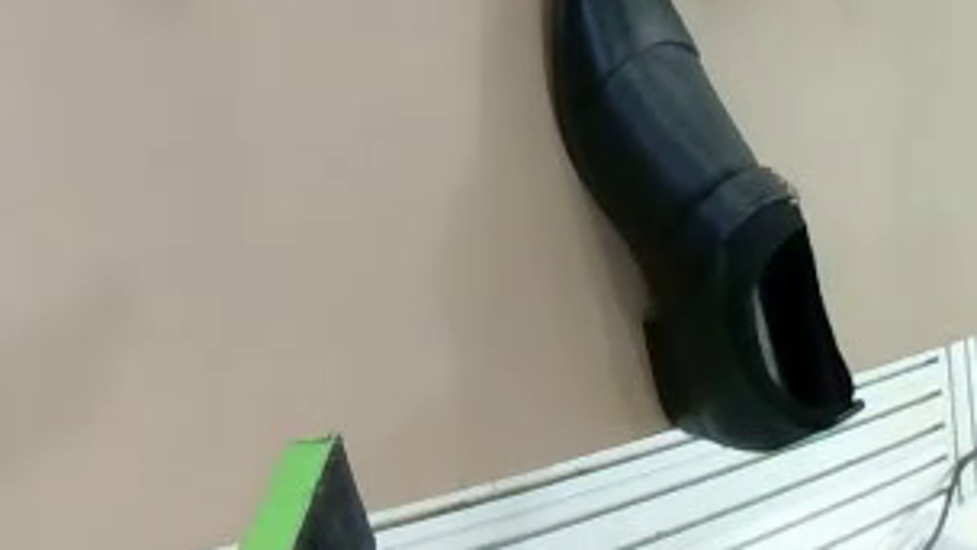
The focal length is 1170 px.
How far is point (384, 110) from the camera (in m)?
0.507
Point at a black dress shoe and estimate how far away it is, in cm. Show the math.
Pixel: (753, 377)
Edge pixels: (609, 216), (756, 161)
Size in the image = √((756 − 609)² + (216 − 161)²) = 157 px
Physical size ≈ 7.8 cm
Distance = focal length × physical size ÷ size in the image = 1170 × 7.8 ÷ 157 = 58.1 cm
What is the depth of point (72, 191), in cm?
40.8
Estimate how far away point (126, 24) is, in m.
0.429
